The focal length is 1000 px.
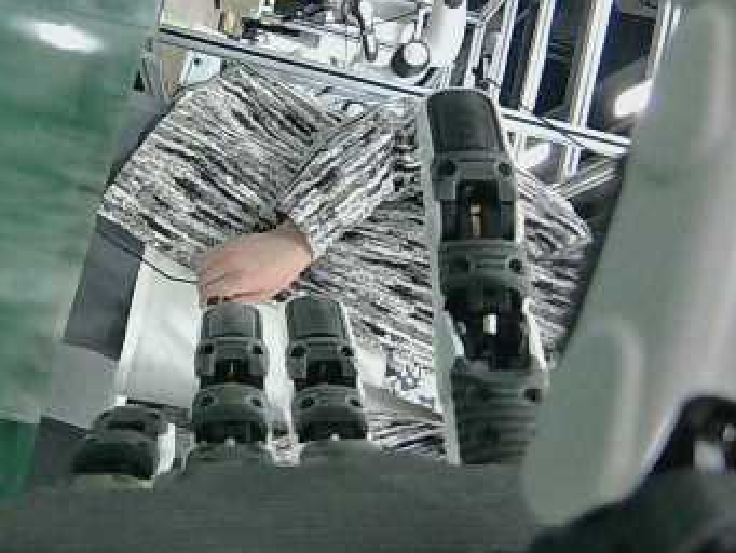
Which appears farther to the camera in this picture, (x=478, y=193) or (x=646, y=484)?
(x=478, y=193)

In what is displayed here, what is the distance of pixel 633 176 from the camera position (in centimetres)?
7.8

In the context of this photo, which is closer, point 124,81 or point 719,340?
point 719,340

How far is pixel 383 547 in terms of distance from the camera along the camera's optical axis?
0.086 meters

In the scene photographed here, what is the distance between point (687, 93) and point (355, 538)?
1.77 inches

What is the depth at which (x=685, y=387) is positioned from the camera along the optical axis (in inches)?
2.88

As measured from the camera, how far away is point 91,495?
93 millimetres

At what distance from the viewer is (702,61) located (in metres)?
0.075

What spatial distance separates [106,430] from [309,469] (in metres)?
0.104

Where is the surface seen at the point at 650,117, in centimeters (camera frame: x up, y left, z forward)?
(1.2, -2.1, 7.8)

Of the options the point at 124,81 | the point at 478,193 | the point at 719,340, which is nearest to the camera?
the point at 719,340

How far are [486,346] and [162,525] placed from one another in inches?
4.15

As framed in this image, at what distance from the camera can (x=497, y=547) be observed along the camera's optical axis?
86 millimetres

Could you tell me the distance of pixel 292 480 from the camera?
0.099 meters

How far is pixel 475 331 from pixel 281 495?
96mm

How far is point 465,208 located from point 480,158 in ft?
0.036

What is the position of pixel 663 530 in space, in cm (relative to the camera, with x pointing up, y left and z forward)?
(-1.7, -1.9, 7.0)

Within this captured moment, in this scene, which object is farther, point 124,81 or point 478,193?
point 124,81

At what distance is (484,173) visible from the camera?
196mm

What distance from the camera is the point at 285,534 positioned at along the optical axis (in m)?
0.087

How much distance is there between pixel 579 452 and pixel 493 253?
115 mm

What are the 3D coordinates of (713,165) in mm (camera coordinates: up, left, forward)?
(8, -24, 74)

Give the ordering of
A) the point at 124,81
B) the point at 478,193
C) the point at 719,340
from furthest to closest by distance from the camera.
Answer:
the point at 124,81 > the point at 478,193 > the point at 719,340
